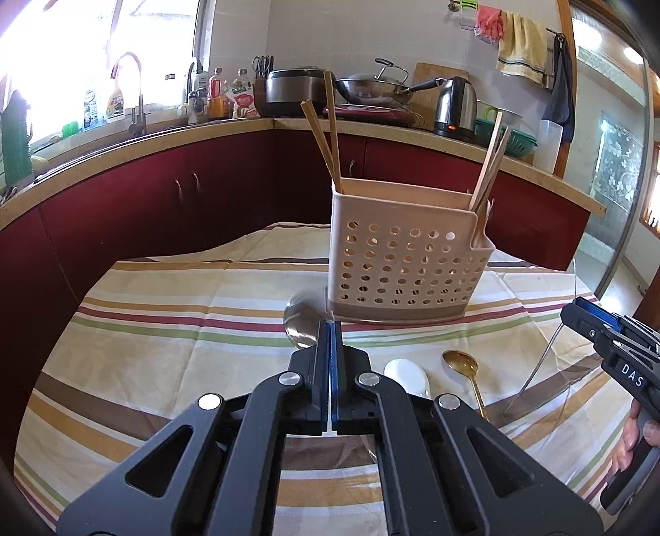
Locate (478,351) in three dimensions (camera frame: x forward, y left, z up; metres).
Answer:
(0.251, -0.174, -0.101)

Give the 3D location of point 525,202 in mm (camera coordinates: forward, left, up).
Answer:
(541, -547, 178)

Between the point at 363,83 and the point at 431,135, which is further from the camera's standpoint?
the point at 363,83

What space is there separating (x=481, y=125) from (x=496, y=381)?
0.920 meters

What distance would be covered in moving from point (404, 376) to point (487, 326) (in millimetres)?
158

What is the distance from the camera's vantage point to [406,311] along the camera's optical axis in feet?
0.918

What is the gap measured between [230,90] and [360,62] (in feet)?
2.222

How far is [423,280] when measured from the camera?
255 mm

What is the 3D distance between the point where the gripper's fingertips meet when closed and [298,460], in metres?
0.122

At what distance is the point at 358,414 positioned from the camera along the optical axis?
0.063 m

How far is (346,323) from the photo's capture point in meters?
0.284

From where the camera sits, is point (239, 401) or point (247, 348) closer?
point (239, 401)

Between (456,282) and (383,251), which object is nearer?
(383,251)

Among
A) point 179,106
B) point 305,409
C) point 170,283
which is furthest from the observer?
point 179,106

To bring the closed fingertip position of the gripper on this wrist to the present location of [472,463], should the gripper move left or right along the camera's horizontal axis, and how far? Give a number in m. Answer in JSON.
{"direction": "right", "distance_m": 0.034}

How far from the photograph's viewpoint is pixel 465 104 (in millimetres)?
614

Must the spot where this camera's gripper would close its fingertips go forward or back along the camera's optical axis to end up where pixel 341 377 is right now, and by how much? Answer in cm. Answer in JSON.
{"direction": "back", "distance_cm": 5.4}

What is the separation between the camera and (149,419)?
0.512 feet

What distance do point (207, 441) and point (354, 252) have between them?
207mm

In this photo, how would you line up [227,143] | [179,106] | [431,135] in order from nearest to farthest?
1. [431,135]
2. [227,143]
3. [179,106]

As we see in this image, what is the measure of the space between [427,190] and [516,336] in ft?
0.755

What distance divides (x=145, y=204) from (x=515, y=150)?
1.206 m

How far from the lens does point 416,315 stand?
28.4 centimetres

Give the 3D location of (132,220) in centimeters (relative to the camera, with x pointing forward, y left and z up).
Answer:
(46.5, 47.5, 10.9)

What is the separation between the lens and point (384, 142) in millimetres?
666

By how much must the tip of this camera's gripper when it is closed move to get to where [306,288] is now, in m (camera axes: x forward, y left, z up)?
(0.199, 0.031, 0.006)

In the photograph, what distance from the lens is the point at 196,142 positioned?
557 millimetres
